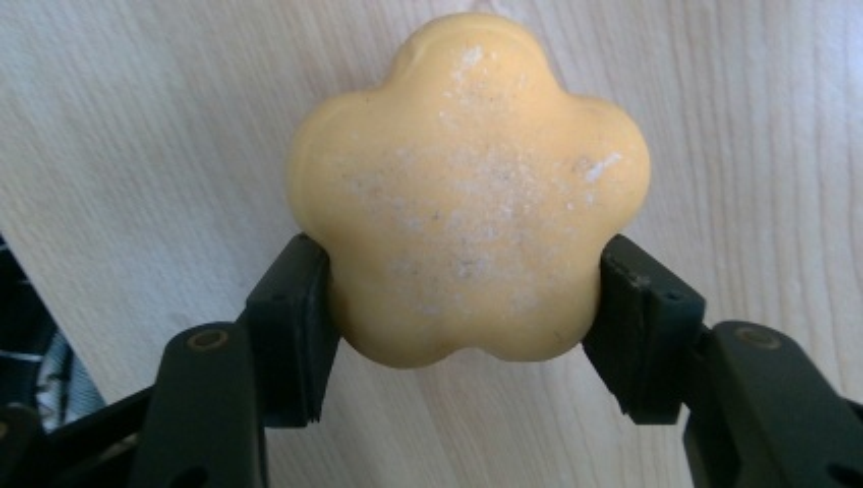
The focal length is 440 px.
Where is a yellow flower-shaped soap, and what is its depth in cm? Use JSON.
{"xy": [469, 173], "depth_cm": 7.2}
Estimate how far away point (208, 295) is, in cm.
11.9
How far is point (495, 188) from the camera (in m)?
0.07
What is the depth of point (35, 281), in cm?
11.4
